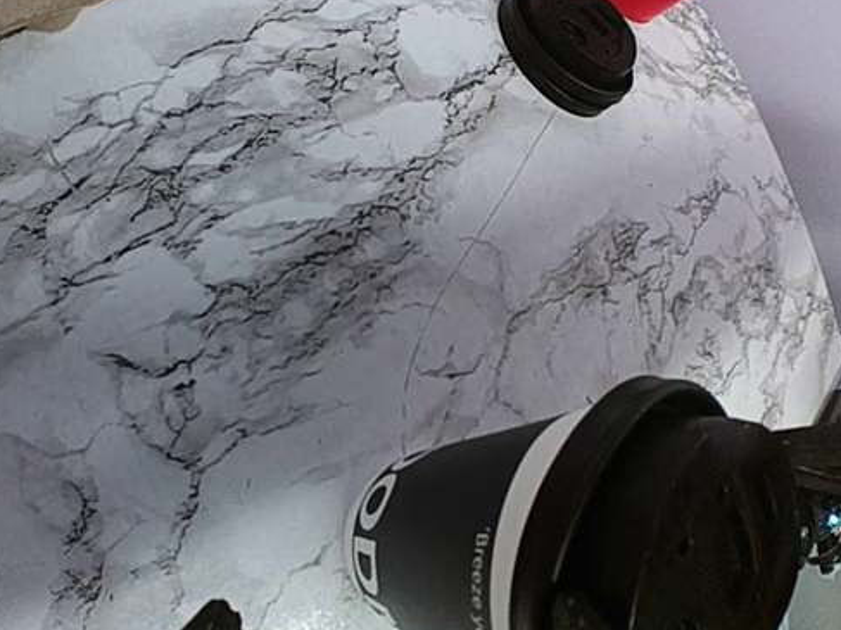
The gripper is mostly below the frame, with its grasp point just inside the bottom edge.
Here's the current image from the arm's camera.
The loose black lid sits 283 mm from the gripper's fingertips.
